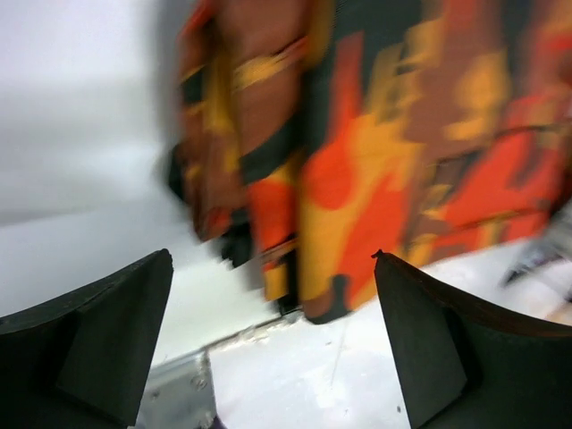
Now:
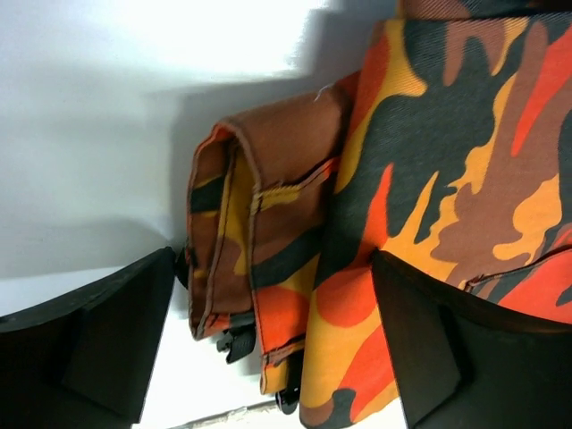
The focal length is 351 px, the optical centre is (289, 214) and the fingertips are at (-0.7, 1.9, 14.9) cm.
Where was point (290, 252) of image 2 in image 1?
[276, 137]
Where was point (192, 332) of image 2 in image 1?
[198, 235]
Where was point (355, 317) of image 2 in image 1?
[342, 199]
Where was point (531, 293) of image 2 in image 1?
[495, 174]
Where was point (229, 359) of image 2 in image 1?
[231, 266]
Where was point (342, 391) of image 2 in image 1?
[337, 277]
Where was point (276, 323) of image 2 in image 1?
[271, 219]
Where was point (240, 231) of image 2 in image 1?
[229, 121]
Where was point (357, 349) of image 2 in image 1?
[345, 232]
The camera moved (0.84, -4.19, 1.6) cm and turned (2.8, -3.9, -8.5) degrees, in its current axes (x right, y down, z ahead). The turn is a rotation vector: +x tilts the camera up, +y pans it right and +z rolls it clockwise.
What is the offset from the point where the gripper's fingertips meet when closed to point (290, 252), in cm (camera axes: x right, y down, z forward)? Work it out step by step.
Same point in image 1: (276, 137)
Lens distortion: small
With the camera's turn undone = (276, 137) rotated by (-2.8, 3.9, 8.5) degrees = (310, 155)
Shift in y = 155 - 252 = -97 px
Pixels from centre = 155 - 214 = -59 px
Depth = (focal length × move down - pixels from centre × move ahead) / shift = (351 × (-4.19) - (-59) × 1.6) / (-97) = (-1470.69 - (-94.4)) / (-97) = -1376.29 / (-97) = 14.2 cm
Right of the camera = (x - centre x) × depth / focal length = (290 - 289) × 14.2 / 351 = 0.0 cm
Down from the camera = (y - centre y) × depth / focal length = (252 - 214) × 14.2 / 351 = 1.5 cm
Offset = (right, down, depth) - fingertips = (0.0, 1.5, 14.2) - (-0.7, 1.9, 14.9) = (0.7, -0.4, -0.7) cm
Would closing now pinch that exact spot? yes
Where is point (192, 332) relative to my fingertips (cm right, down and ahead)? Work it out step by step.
Same point in image 1: (198, 235)
Lens distortion: small
With the camera's turn undone = (198, 235) rotated by (-2.8, 3.9, 8.5) degrees = (219, 240)
Shift in y = 240 - 332 = -92 px
Pixels from centre = 240 - 214 = 26 px
Depth = (focal length × move down - pixels from centre × move ahead) / shift = (351 × (-4.19) - 26 × 1.6) / (-92) = (-1470.69 - 41.6) / (-92) = -1512.29 / (-92) = 16.4 cm
Right of the camera = (x - centre x) × depth / focal length = (192 - 289) × 16.4 / 351 = -4.5 cm
Down from the camera = (y - centre y) × depth / focal length = (332 - 214) × 16.4 / 351 = 5.5 cm
Offset = (right, down, depth) - fingertips = (-4.5, 5.5, 16.4) - (-0.7, 1.9, 14.9) = (-3.8, 3.6, 1.5) cm
Would closing now pinch that exact spot? no
